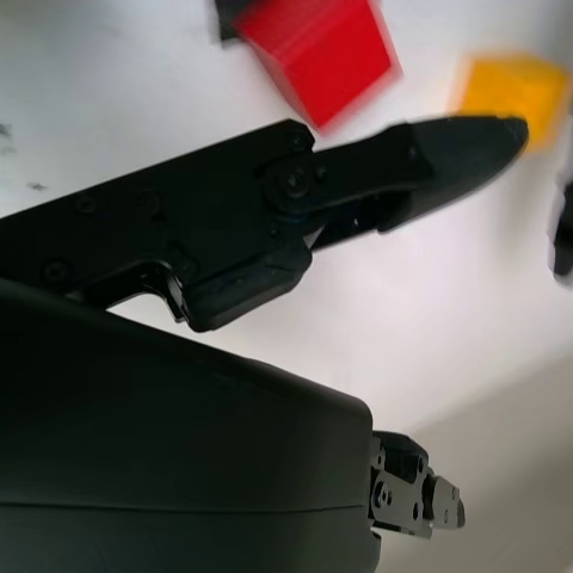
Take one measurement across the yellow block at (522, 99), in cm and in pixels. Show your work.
Actual size ≈ 6.6 cm
Edges: (469, 77), (563, 116)
Size in pixels = √((563 - 469)² + (116 - 77)²) = 102 px
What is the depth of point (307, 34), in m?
0.191
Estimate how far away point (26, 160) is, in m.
0.219
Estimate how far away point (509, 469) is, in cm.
100.6
